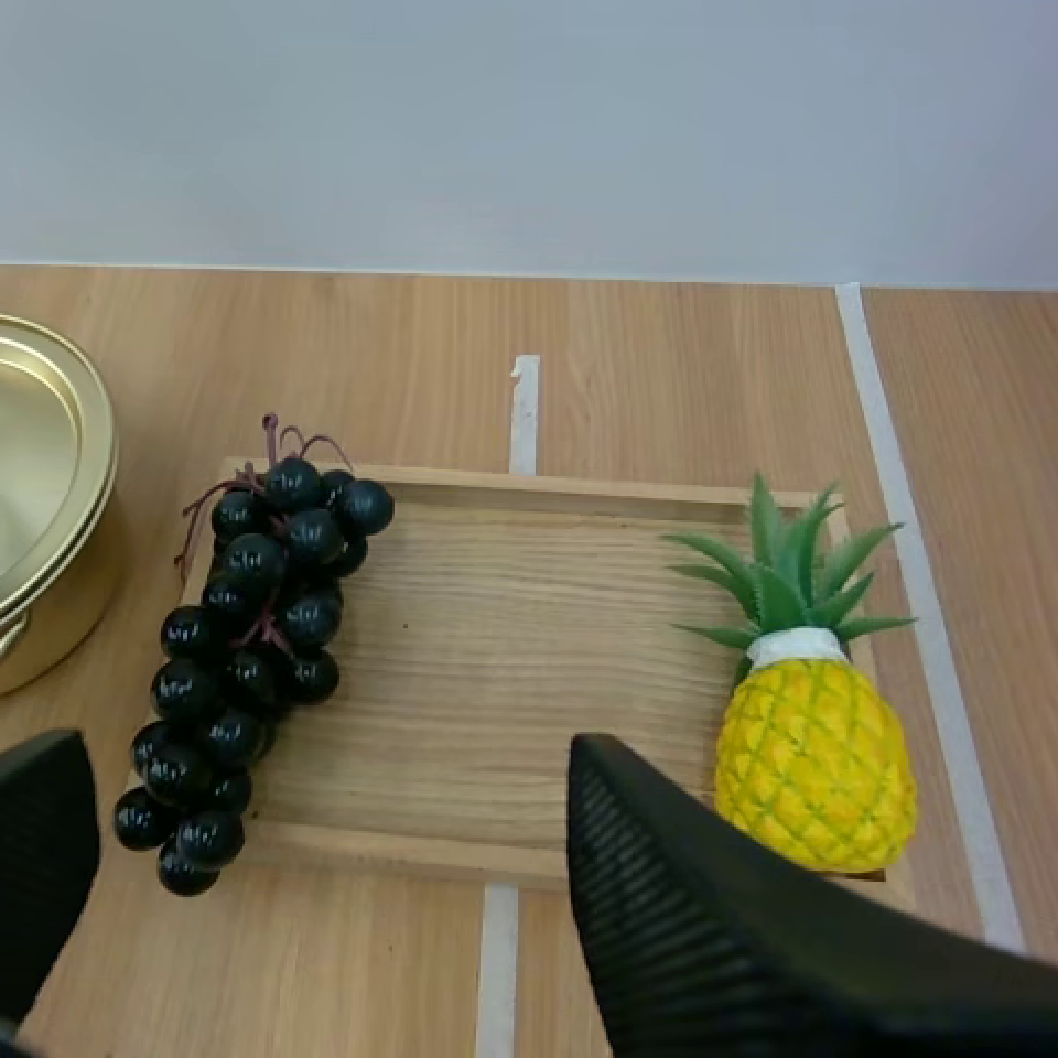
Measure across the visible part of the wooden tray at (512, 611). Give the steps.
Physical size ≈ 15.9 cm
Opposite edges: (478, 878), (517, 476)
Apparent size = √((517 - 478)² + (878 - 476)²) = 404 px
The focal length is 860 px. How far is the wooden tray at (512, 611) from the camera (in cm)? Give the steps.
Distance = focal length × physical size / apparent size = 860 × 15.9 / 404 = 33.8 cm
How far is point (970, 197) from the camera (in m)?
0.394
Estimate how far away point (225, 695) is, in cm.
28.5
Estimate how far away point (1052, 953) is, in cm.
27.6
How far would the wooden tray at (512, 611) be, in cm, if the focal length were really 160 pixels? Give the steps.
Distance = focal length × physical size / apparent size = 160 × 15.9 / 404 = 6.3 cm
